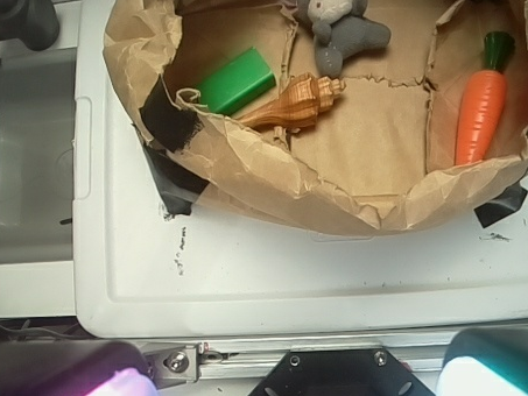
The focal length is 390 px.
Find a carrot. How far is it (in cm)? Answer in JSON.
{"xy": [484, 98], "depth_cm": 26.4}
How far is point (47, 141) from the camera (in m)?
0.363
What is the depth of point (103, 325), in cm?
28.4
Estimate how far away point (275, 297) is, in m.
0.281
